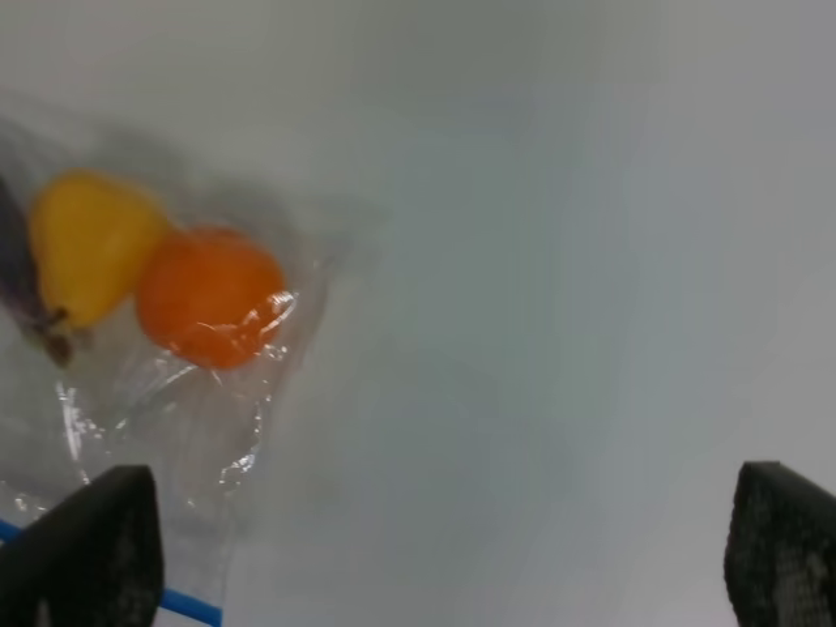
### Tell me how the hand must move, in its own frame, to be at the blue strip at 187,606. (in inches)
Left: 4.8 inches, down: 8.7 inches, forward: 8.9 inches.

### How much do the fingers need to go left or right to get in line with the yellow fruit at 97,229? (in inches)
Left: 6.8 inches.

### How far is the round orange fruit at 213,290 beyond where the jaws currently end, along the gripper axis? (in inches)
11.5 inches.

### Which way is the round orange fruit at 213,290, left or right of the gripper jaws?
Left.

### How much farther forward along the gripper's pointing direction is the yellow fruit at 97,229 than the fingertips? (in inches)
12.3 inches.

